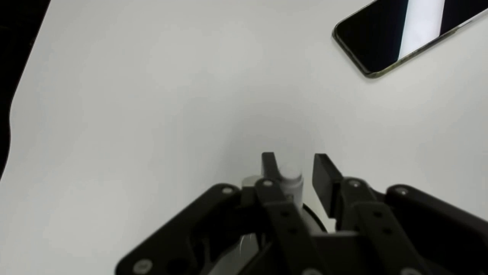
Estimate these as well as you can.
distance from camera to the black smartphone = 29.1 centimeters
